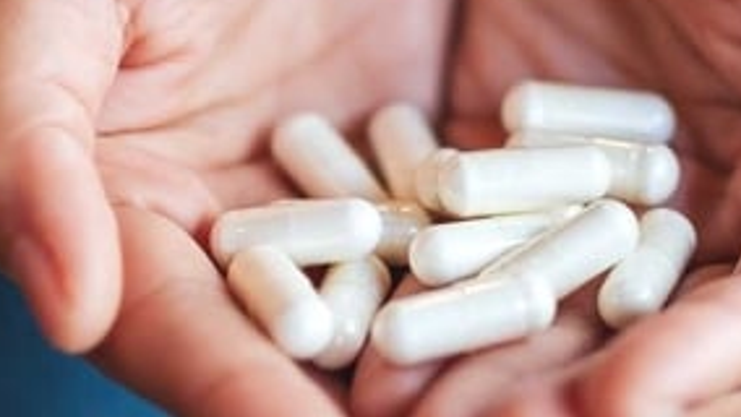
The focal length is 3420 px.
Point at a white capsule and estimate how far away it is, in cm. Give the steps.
Pixel: (463, 319)
Edge pixels: (374, 337), (554, 301)
Span in pixels = √((554 − 374)² + (337 − 301)²) = 184 px
Physical span ≈ 2.0 cm
Depth = focal length × physical span ÷ span in pixels = 3420 × 2.0 ÷ 184 = 37.2 cm
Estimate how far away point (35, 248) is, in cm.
34.2
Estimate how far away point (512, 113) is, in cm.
41.9
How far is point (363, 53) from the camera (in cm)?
42.7
